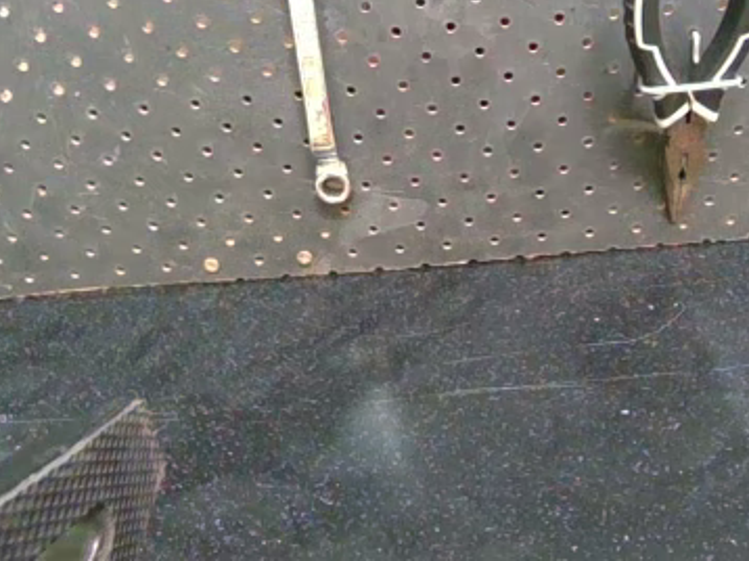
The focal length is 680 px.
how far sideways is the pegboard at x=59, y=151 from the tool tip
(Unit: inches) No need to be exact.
Left by 9 inches.

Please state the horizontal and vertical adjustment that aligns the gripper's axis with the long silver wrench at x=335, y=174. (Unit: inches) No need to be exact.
Left by 3 inches; down by 3 inches.

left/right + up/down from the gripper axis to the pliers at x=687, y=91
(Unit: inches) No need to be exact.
Right by 3 inches; down by 1 inch.

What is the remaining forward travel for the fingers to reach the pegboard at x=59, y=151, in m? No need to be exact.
~0.23 metres.

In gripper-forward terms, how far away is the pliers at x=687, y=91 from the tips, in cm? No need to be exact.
~22 centimetres.

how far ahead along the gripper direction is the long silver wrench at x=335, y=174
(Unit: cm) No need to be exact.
~24 centimetres.

